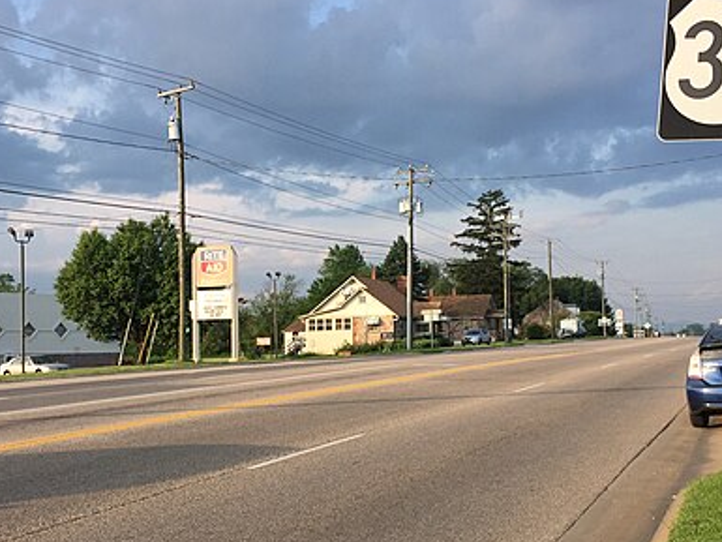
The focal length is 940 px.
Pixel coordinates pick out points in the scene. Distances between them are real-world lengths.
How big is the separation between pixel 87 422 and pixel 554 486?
7812 millimetres

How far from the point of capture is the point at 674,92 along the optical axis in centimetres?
392

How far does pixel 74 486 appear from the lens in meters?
8.92

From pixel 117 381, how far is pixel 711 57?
24.4m

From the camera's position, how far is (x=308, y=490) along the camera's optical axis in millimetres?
8886

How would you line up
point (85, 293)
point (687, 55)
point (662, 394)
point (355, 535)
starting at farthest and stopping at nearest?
1. point (85, 293)
2. point (662, 394)
3. point (355, 535)
4. point (687, 55)

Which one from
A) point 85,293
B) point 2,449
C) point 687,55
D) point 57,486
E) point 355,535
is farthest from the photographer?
point 85,293

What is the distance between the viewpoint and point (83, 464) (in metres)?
10.2

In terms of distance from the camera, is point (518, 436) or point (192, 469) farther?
point (518, 436)

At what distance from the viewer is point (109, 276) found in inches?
2423

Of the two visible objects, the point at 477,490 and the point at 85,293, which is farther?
the point at 85,293

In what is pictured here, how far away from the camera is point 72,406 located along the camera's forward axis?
17.4 m

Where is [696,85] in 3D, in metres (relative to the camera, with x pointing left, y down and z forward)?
(-1.37, -0.75, 3.89)

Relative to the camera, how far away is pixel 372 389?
67.4ft

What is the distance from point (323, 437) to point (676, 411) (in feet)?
23.8

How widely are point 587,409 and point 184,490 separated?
384 inches

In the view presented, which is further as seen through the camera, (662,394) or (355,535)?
(662,394)

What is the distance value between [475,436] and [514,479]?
3094 mm

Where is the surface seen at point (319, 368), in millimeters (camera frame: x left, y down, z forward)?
(1417, 3351, 31847)

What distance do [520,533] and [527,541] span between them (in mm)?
235

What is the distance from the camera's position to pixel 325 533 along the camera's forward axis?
23.7 ft

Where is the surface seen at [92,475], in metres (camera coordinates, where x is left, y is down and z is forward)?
(2.77, 2.12, 9.52)

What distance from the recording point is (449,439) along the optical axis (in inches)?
488
